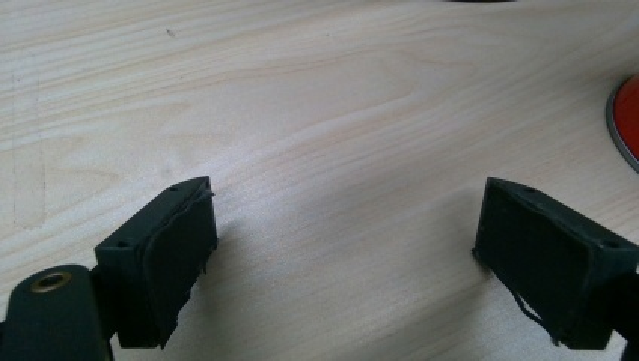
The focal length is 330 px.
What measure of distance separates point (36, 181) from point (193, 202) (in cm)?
7.7

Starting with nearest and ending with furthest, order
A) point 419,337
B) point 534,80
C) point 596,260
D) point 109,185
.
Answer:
point 596,260 → point 419,337 → point 109,185 → point 534,80

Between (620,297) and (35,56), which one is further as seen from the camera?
(35,56)

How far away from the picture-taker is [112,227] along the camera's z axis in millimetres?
104

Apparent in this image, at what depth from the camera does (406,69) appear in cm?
13.7

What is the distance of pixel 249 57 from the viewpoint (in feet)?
0.460

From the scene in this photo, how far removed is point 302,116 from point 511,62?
3.71 inches

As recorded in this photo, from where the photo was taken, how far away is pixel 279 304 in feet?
0.307

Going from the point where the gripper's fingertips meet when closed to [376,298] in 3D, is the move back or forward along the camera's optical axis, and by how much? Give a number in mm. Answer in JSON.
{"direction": "back", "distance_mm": 19}

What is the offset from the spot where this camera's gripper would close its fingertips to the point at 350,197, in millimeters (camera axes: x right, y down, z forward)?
(1, -2, -4)

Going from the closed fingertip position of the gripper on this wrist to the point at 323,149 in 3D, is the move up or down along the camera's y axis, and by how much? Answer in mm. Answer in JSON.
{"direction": "up", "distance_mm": 19}

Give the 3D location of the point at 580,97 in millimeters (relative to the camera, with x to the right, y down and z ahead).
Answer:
(105, -34, 131)

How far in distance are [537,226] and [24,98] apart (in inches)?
7.10

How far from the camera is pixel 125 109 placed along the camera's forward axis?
0.127m

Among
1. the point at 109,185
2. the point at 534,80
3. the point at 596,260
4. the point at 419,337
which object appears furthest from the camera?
the point at 534,80

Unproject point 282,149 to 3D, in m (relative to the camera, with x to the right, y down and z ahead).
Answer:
(-0.013, -0.011, 0.119)

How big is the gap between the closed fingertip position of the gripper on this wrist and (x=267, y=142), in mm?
36

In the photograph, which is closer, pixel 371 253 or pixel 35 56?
pixel 371 253

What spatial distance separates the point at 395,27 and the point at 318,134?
7.0cm

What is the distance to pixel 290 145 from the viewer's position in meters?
0.119

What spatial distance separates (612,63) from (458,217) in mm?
107

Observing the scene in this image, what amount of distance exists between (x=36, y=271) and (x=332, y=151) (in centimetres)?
10.0

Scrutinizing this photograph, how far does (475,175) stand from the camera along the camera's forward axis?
0.114 metres

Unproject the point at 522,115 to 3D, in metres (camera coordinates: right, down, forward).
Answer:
(0.079, -0.026, 0.126)

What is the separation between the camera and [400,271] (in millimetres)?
98

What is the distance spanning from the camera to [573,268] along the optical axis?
6.2 cm

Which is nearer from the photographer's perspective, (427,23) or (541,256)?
(541,256)
